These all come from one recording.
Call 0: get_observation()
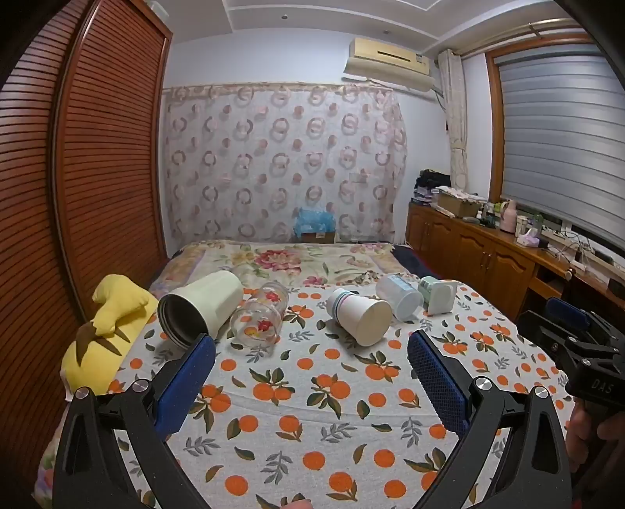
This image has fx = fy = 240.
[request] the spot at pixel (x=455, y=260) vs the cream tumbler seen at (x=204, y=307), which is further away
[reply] spot at pixel (x=455, y=260)
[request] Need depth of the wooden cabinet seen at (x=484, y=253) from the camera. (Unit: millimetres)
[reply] 1321
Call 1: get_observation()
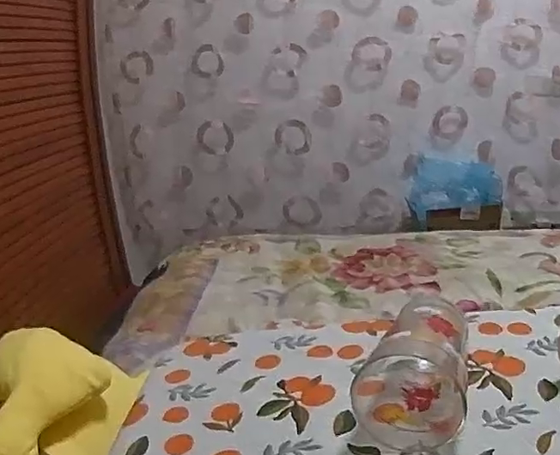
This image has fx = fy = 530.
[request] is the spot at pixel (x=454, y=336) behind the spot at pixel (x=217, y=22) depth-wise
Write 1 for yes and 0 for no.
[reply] 0
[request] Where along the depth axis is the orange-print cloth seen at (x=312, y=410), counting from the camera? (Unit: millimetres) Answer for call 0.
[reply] 228
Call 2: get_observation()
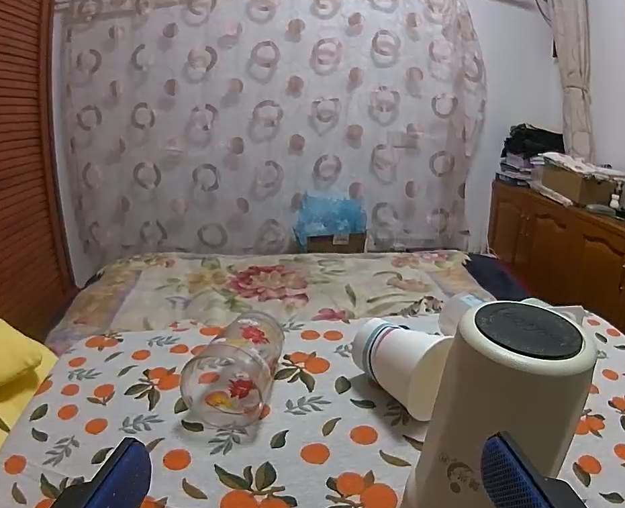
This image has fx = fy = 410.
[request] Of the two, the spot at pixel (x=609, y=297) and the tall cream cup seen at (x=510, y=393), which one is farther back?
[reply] spot at pixel (x=609, y=297)
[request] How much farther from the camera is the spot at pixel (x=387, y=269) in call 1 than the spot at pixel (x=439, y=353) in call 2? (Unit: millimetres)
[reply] 1006
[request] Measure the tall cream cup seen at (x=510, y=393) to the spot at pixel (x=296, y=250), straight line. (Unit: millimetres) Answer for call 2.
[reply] 2168
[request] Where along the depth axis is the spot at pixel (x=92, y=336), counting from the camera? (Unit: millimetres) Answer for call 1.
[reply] 1155
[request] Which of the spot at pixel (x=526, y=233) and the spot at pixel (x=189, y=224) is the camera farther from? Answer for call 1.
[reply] spot at pixel (x=189, y=224)
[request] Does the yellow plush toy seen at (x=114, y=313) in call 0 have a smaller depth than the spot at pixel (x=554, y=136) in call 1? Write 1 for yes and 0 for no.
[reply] 1
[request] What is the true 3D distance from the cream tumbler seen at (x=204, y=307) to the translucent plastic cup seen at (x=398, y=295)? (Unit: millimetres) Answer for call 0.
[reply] 296
